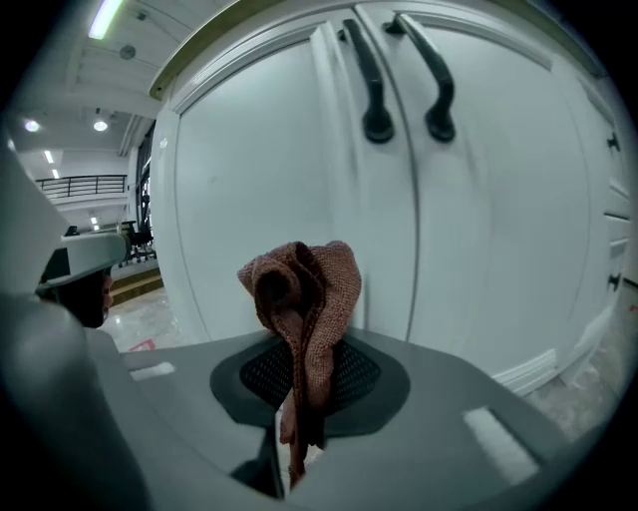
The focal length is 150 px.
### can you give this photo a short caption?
gripper holding a brown cloth by a cabinet

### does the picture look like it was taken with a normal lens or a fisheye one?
fisheye, with dark curved corners

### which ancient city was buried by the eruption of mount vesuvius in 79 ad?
pompeii was buried under ash when vesuvius erupted.

### Give me the depth of the white cabinet door at (259, 180). No need to be exact. Write numbers in words.
Eleven centimetres.

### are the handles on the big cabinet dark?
yes, they're black

